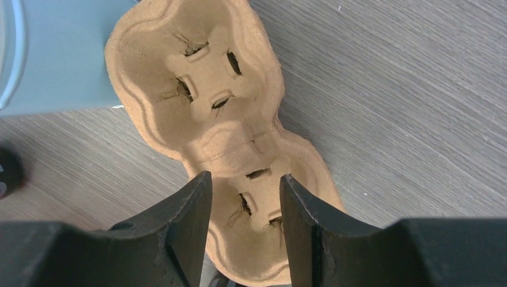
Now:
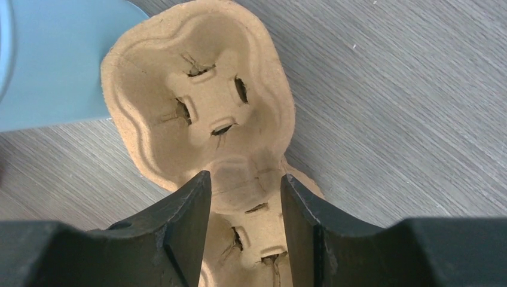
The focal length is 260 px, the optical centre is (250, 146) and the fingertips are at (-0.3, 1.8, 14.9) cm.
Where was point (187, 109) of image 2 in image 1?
[187, 87]
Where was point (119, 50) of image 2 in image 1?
[118, 35]
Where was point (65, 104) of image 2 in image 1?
[76, 87]
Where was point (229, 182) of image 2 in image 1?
[227, 146]
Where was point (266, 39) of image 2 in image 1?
[245, 7]
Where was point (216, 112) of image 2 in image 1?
[213, 86]
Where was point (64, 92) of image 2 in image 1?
[74, 76]
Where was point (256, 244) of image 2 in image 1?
[263, 208]
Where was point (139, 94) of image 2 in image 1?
[141, 75]
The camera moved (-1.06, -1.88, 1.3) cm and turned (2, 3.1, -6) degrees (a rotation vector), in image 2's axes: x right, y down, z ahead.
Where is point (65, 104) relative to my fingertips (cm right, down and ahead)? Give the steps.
In image 1: (76, 87)
Lens distortion: small
Corrected for the turn = (76, 87) rotated by (-2, -3.1, 6) degrees = (64, 75)
Shift in y = 75 - 104 = -29 px
Pixels from centre = 75 - 146 = -71 px
Depth = (focal length * move down - pixels from centre * move ahead) / shift = (260 * (-1.88) - (-71) * 1.3) / (-29) = (-488.8 - (-92.3)) / (-29) = -396.5 / (-29) = 13.7 cm
Right of the camera ≈ -9.9 cm
Down from the camera ≈ -2.2 cm
From the fingertips = (right, down, depth) - fingertips = (-9.9, -2.2, 13.7) - (-0.3, 1.8, 14.9) = (-9.6, -4.0, -1.2) cm
Between the fingers? no
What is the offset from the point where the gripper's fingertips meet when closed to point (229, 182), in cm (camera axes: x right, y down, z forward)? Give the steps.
In image 1: (227, 146)
Lens distortion: small
Corrected for the turn = (227, 146) rotated by (-2, -3.1, 6) degrees = (212, 152)
Shift in y = 152 - 182 = -30 px
Pixels from centre = 152 - 146 = 6 px
Depth = (focal length * move down - pixels from centre * move ahead) / shift = (260 * (-1.88) - 6 * 1.3) / (-30) = (-488.8 - 7.8) / (-30) = -496.6 / (-30) = 16.6 cm
Right of the camera = (x - centre x) * depth / focal length = (229 - 250) * 16.6 / 260 = -1.3 cm
Down from the camera = (y - centre y) * depth / focal length = (182 - 146) * 16.6 / 260 = 2.3 cm
From the fingertips = (right, down, depth) - fingertips = (-1.3, 2.3, 16.6) - (-0.3, 1.8, 14.9) = (-1.0, 0.5, 1.7) cm
Between the fingers? maybe
